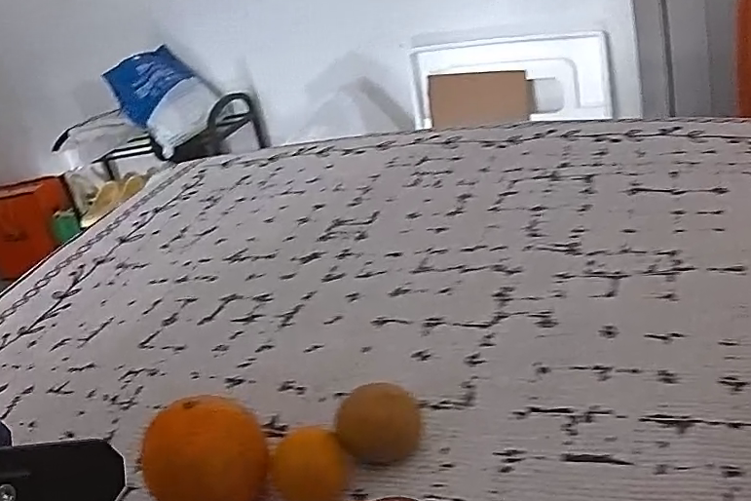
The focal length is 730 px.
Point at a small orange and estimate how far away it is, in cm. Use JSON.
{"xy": [311, 466], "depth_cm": 21.1}
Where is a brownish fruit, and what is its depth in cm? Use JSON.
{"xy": [379, 423], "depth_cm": 22.0}
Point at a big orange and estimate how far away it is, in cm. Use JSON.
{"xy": [204, 457], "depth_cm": 20.5}
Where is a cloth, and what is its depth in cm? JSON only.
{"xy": [579, 311], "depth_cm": 26.4}
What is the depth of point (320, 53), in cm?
174.0
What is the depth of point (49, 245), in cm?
221.1
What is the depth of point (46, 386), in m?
0.30
